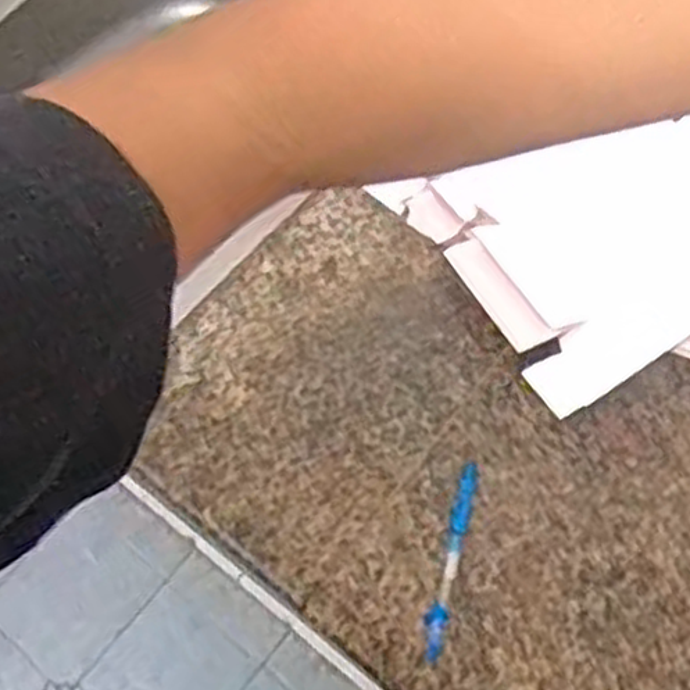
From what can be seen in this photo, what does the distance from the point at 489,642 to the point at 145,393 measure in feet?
1.473

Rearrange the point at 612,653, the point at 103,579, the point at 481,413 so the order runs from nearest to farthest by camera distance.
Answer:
the point at 612,653, the point at 481,413, the point at 103,579

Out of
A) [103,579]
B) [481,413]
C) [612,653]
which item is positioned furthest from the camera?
[103,579]

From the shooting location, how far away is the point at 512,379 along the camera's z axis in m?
0.738

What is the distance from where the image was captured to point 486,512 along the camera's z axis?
707 millimetres

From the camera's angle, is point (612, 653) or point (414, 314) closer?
point (612, 653)

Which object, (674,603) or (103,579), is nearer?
(674,603)

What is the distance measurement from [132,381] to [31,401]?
2.8 centimetres

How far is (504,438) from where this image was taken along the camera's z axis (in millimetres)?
727

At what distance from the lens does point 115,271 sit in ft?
0.863

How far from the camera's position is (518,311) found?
735mm

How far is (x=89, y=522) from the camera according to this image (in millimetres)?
1451

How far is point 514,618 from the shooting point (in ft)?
2.225

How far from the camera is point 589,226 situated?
76.5cm

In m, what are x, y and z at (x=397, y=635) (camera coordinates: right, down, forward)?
(0.038, 0.194, 0.681)

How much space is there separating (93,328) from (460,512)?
47.9 cm

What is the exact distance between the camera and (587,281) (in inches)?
29.12

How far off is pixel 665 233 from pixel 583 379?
0.484ft

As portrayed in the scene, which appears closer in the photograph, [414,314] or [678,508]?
[678,508]

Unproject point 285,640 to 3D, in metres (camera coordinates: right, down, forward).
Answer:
(-0.079, 0.414, 1.448)

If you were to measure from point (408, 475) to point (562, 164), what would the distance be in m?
0.291

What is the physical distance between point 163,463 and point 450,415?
0.216m

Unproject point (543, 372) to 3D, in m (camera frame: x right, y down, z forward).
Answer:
(0.151, 0.021, 0.723)
